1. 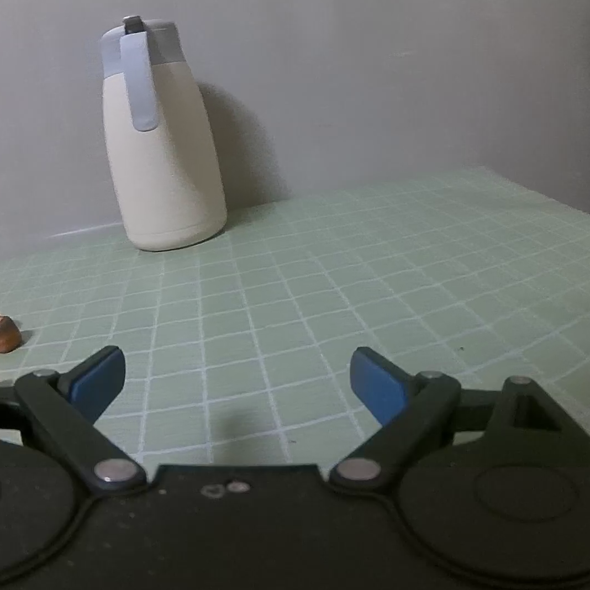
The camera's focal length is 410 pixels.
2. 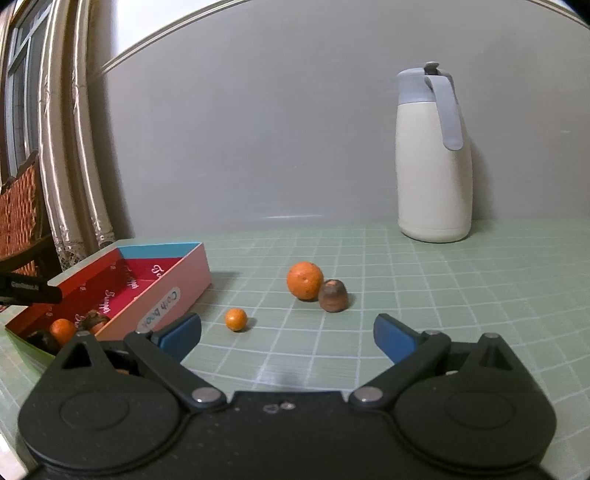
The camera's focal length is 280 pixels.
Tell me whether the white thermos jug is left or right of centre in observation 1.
left

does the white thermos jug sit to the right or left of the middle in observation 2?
right

